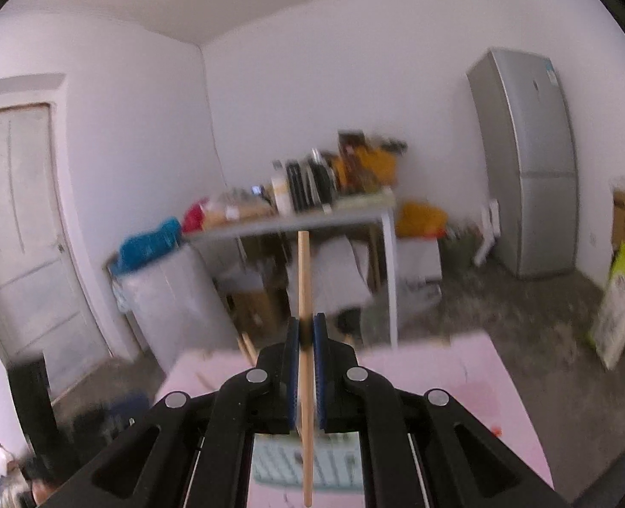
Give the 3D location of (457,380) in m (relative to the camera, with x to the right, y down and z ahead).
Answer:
(0.281, 0.239, 0.405)

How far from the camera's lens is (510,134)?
4.124ft

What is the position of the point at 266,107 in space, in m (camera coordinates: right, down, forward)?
(-0.419, -1.385, 2.179)

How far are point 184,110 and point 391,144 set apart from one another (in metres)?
1.896

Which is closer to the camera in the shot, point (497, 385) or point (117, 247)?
point (497, 385)

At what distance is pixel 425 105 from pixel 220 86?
2015 millimetres

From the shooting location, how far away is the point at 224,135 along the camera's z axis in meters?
2.396

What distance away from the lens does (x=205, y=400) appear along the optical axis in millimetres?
70

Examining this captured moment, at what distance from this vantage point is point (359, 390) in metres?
0.072

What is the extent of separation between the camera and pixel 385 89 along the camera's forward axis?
185.3 cm

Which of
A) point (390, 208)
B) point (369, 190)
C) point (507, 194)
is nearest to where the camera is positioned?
point (390, 208)

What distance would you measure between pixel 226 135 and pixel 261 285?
1.753 metres

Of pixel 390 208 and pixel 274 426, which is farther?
pixel 390 208

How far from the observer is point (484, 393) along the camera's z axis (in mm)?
353

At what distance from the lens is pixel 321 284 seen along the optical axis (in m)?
1.650

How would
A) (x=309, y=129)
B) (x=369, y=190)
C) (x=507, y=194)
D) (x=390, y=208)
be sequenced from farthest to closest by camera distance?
(x=309, y=129)
(x=507, y=194)
(x=369, y=190)
(x=390, y=208)

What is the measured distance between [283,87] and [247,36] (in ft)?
2.707

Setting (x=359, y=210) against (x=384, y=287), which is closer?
(x=359, y=210)

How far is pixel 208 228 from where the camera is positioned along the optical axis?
1.226 meters

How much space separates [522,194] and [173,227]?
7.023 ft

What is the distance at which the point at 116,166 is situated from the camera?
54.62 inches

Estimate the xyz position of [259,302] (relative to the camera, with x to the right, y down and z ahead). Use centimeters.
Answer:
(-31.1, 28.6, 150.8)

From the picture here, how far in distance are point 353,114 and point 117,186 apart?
1930mm
